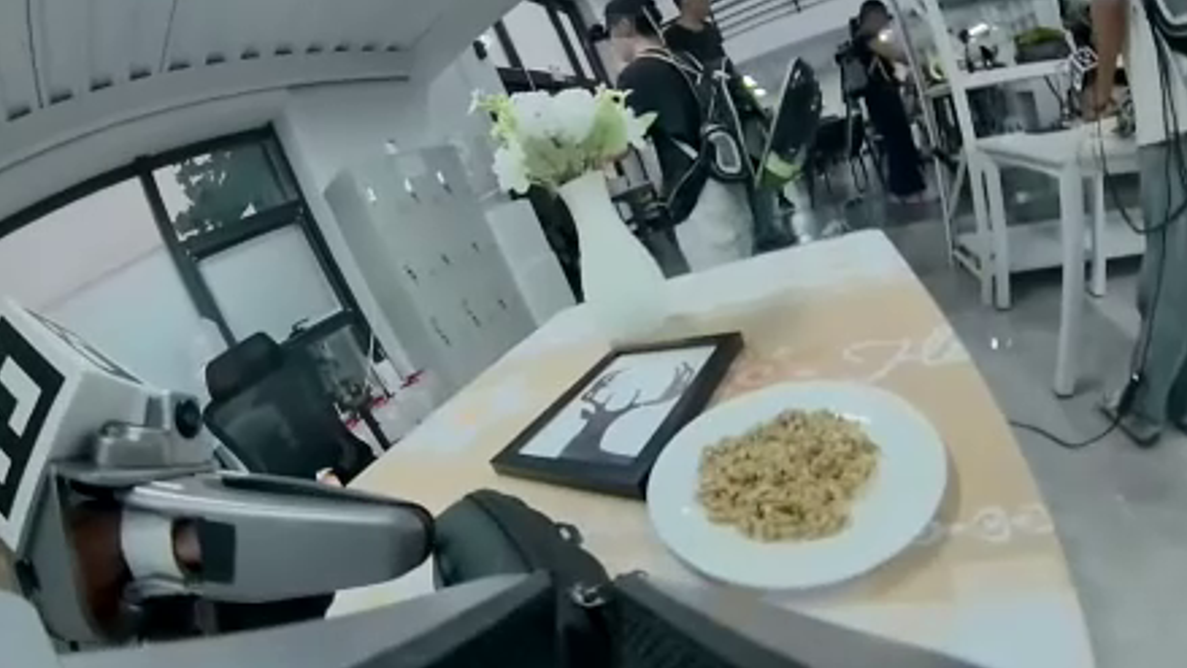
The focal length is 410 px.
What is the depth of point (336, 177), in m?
2.125
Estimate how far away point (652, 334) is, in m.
0.482
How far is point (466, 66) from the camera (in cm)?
325.1
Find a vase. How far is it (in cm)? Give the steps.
Pixel: (623, 277)
Endpoints: (582, 274), (643, 244)
Apparent size = sqrt((643 - 582)**2 + (274 - 244)**2) = 68 px
Actual size ~ 8.0 cm
Depth = focal length * actual size / apparent size = 410 * 8.0 / 68 = 48.2 cm
